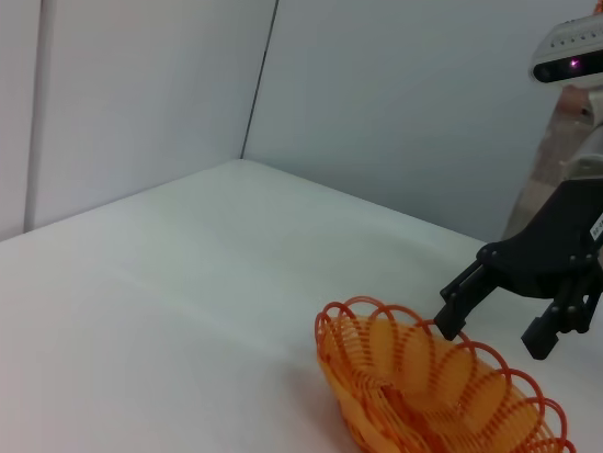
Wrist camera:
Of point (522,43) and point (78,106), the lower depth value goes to point (78,106).
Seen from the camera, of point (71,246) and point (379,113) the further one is point (379,113).
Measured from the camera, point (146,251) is 58.5cm away.
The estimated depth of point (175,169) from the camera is 76.6cm.
